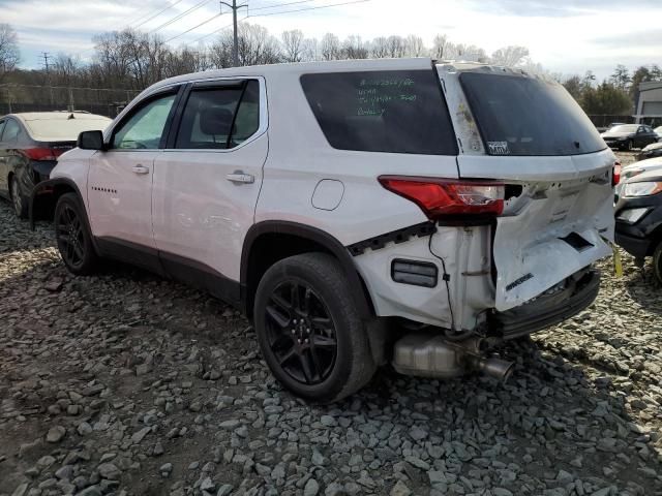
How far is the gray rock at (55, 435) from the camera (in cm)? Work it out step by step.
Edges: (46, 434), (65, 434)
Real size ≈ 10.1 cm
Size in pixels = 65 − 46 = 19 px
Focal length ≈ 540 px
Depth = focal length × real size / size in pixels = 540 × 10.1 / 19 = 287.1 cm
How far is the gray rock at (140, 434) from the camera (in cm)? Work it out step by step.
Edges: (132, 443), (150, 426)
Real size ≈ 12.9 cm
Size in pixels = √((150 − 132)² + (443 − 426)²) = 25 px
Depth = focal length × real size / size in pixels = 540 × 12.9 / 25 = 278.6 cm
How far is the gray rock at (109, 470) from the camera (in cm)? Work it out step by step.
Edges: (97, 470), (121, 470)
Real size ≈ 11.2 cm
Size in pixels = 121 − 97 = 24 px
Depth = focal length × real size / size in pixels = 540 × 11.2 / 24 = 252.0 cm
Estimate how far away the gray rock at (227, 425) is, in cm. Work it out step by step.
Edges: (218, 426), (239, 423)
Real size ≈ 11.6 cm
Size in pixels = √((239 − 218)² + (426 − 423)²) = 21 px
Depth = focal length × real size / size in pixels = 540 × 11.6 / 21 = 298.3 cm
